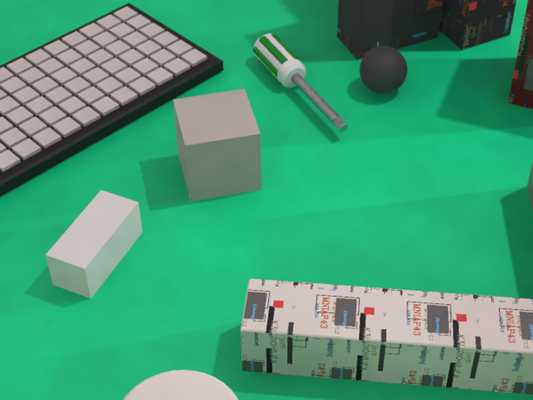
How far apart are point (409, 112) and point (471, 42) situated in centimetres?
11.2

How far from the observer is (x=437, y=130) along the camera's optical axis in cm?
79.0

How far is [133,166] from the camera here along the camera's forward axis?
76.3cm

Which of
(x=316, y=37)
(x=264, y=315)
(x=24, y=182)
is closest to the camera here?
(x=264, y=315)

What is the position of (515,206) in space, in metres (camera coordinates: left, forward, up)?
(-0.184, 0.725, -0.005)

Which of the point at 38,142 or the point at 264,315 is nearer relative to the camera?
the point at 264,315

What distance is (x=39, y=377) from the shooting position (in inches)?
24.36

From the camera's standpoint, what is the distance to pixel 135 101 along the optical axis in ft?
2.626

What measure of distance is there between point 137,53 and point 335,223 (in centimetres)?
25.1

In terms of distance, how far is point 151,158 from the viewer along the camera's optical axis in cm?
76.9

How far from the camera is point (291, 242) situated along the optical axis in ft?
2.302

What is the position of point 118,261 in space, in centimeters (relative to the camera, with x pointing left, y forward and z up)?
(10.4, 68.8, -4.3)

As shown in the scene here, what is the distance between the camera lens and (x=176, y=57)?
0.844 meters

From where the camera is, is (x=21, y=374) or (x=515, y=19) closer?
(x=21, y=374)

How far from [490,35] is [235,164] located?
297 mm

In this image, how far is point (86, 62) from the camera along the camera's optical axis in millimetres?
836

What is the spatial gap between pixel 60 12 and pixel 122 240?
12.95 inches
